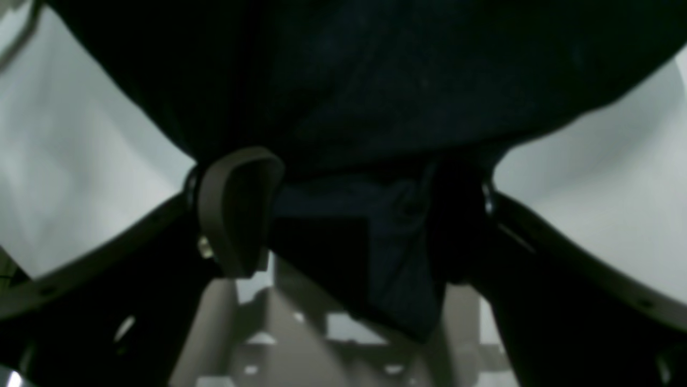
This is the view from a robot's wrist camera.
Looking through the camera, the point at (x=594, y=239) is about 0.130 m away.
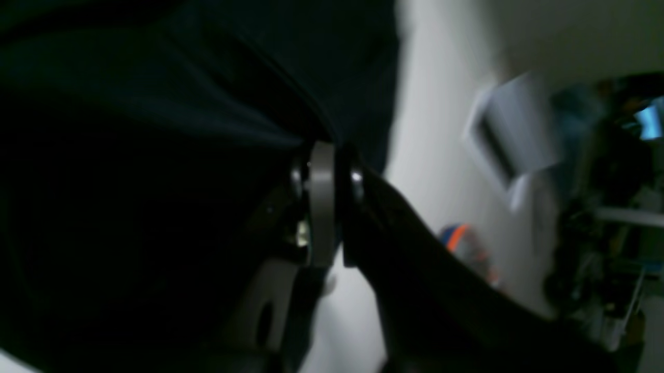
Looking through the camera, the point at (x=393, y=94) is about 0.295 m away.
